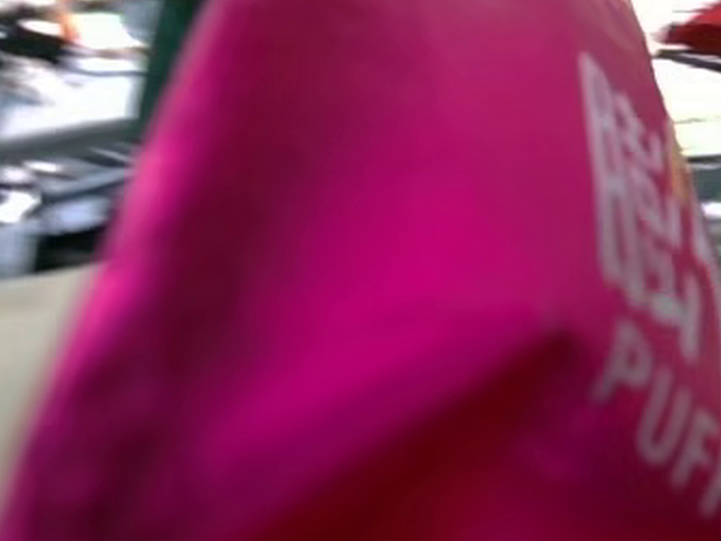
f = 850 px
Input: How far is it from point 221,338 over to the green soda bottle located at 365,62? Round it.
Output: Not in view
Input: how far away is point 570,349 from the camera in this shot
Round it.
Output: ~5 cm
